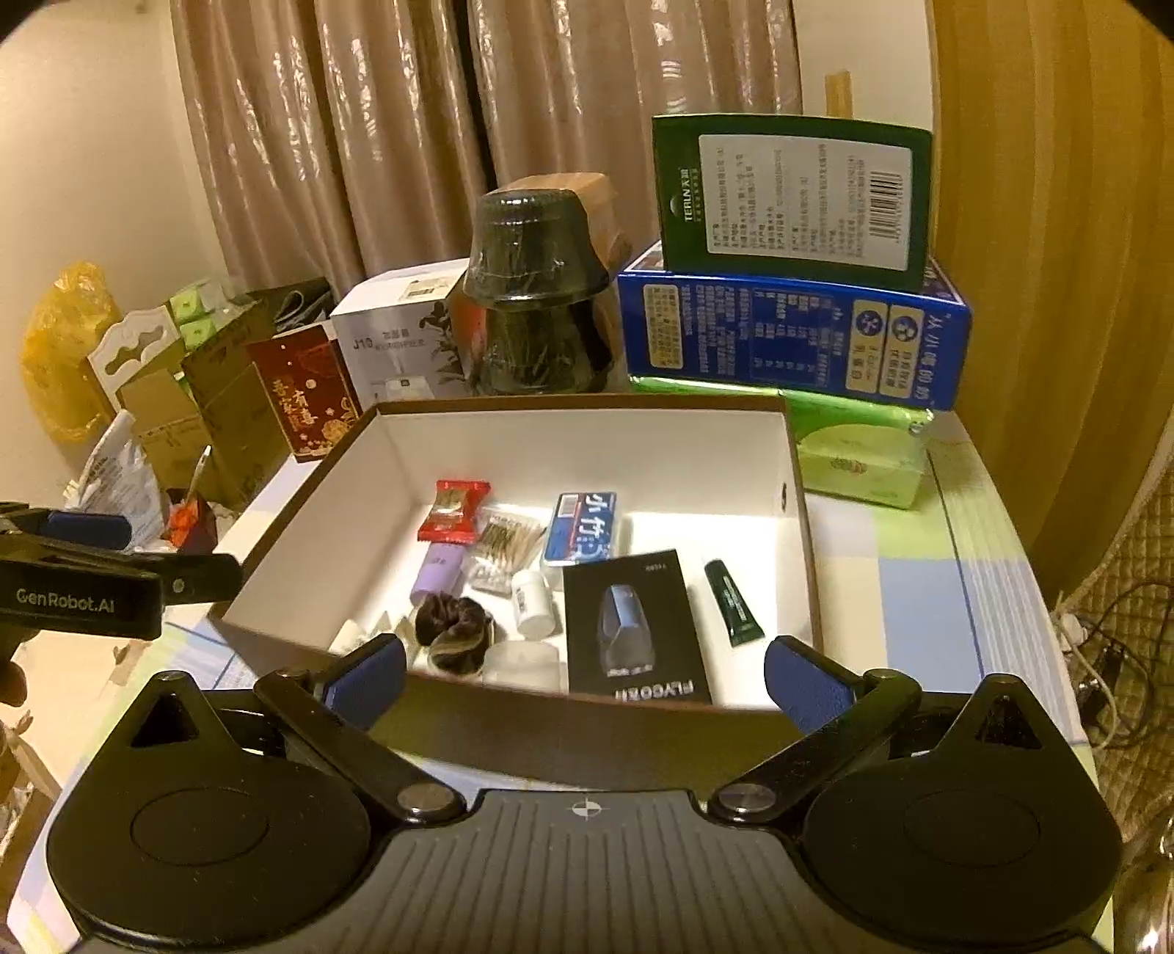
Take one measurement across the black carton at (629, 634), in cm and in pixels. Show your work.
Real size ≈ 7.7 cm
Edge pixels: (567, 644), (694, 625)
Apparent size = √((694 − 567)² + (644 − 625)²) = 128 px
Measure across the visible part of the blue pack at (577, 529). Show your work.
Real size ≈ 5.0 cm
Edge pixels: (549, 529), (613, 529)
Apparent size = 613 − 549 = 64 px
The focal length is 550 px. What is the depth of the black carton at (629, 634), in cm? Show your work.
Depth = focal length × real size / apparent size = 550 × 7.7 / 128 = 33.1 cm
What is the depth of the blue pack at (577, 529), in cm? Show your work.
Depth = focal length × real size / apparent size = 550 × 5.0 / 64 = 43.0 cm
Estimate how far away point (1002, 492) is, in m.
0.63
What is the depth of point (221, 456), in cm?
102.4
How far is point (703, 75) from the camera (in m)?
0.95
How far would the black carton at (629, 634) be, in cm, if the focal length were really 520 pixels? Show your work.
Depth = focal length × real size / apparent size = 520 × 7.7 / 128 = 31.3 cm
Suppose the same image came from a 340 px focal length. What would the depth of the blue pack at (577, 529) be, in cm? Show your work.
Depth = focal length × real size / apparent size = 340 × 5.0 / 64 = 26.6 cm
